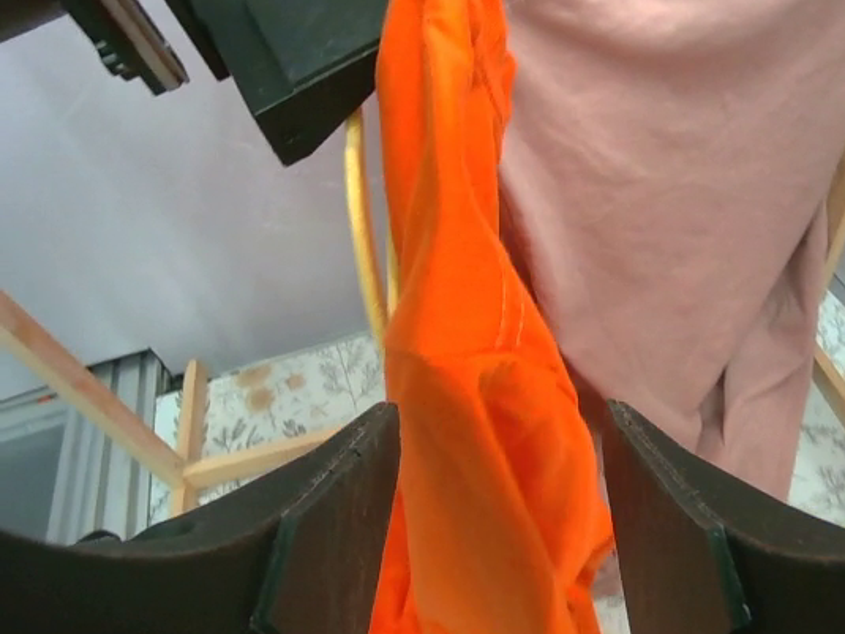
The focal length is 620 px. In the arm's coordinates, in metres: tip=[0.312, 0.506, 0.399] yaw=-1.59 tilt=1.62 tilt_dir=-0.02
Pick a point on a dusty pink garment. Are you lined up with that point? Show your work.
Dusty pink garment: pixel (689, 83)
Spot straight below the gripper: (500, 415)
Error right in the image ≈ 0.102 m
Error up in the image ≈ 0.266 m
Image right, in the arm's axes = (cos(yaw), sin(yaw)) = (cos(-1.59), sin(-1.59)) = (-0.019, -1.000)
Image up, in the arm's axes = (-sin(yaw), cos(yaw)) = (1.000, -0.019)
Move = error right * image right + error up * image up = 0.102 * (-0.019, -1.000) + 0.266 * (1.000, -0.019) = (0.264, -0.107) m
Goal = tip + move = (0.312, 0.506) + (0.264, -0.107) = (0.576, 0.399) m
Distance to move = sqrt(0.264^2 + (-0.107)^2) = 0.285 m
Lined up (within 0.02 m)? 0.285 >= 0.02, so no
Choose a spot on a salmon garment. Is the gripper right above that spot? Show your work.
Salmon garment: pixel (499, 541)
Spot straight below the gripper: (500, 415)
Error right in the image ≈ -0.002 m
Error up in the image ≈ -0.021 m
Image right, in the arm's axes = (cos(yaw), sin(yaw)) = (cos(-1.59), sin(-1.59)) = (-0.019, -1.000)
Image up, in the arm's axes = (-sin(yaw), cos(yaw)) = (1.000, -0.019)
Move = error right * image right + error up * image up = -0.002 * (-0.019, -1.000) + (-0.021) * (1.000, -0.019) = (-0.021, 0.002) m
Goal = tip + move = (0.312, 0.506) + (-0.021, 0.002) = (0.291, 0.508) m
Distance to move = sqrt((-0.021)^2 + 0.002^2) = 0.021 m
Lined up (within 0.02 m)? 0.021 >= 0.02, so no
